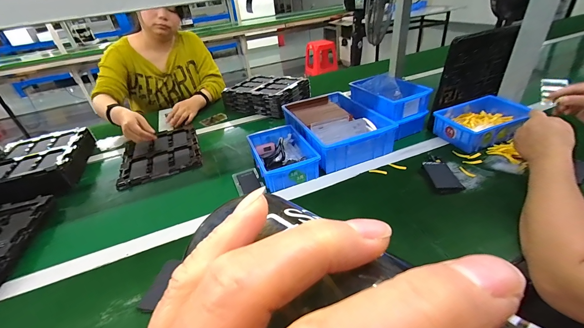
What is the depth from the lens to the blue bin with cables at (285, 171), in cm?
68.2
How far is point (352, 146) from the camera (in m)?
0.72
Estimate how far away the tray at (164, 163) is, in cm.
81.8
